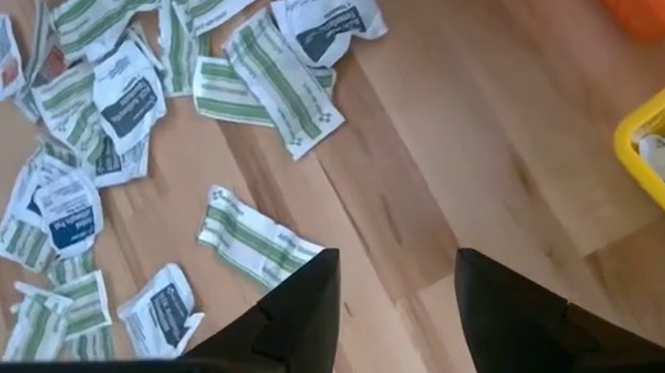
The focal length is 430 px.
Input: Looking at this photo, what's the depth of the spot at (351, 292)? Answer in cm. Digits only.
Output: 22
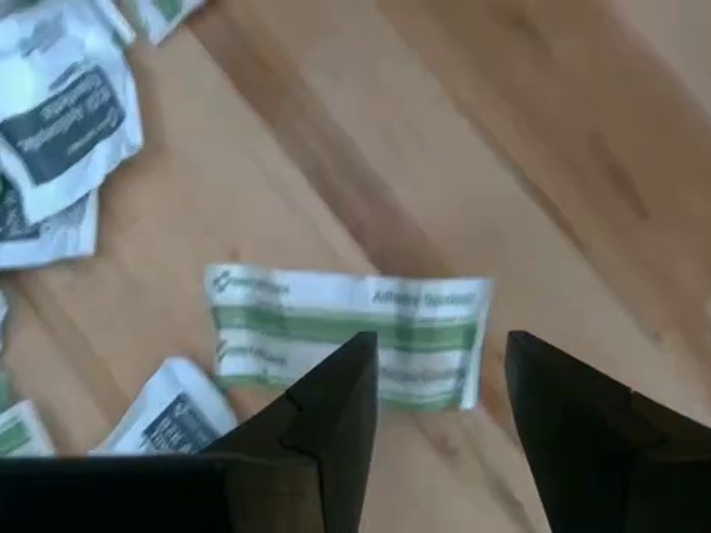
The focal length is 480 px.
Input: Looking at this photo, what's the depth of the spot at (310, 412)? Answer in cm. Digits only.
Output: 7
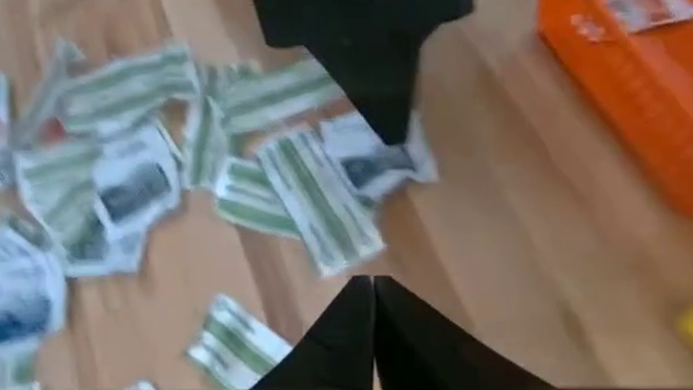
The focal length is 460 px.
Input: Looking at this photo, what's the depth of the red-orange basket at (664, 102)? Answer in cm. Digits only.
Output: 18
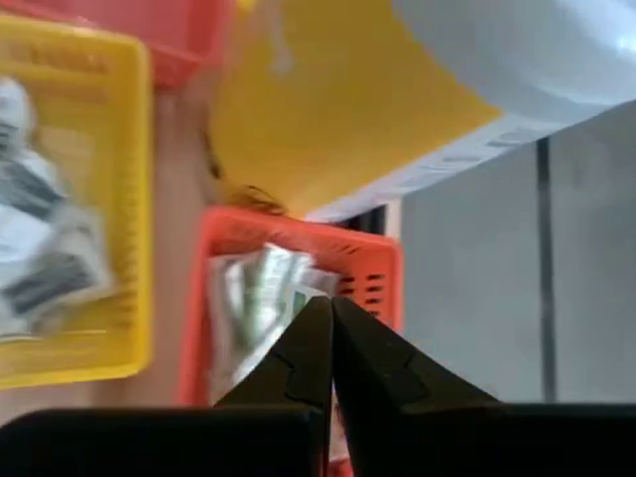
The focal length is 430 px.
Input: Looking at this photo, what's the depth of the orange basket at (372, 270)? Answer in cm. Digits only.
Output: 26
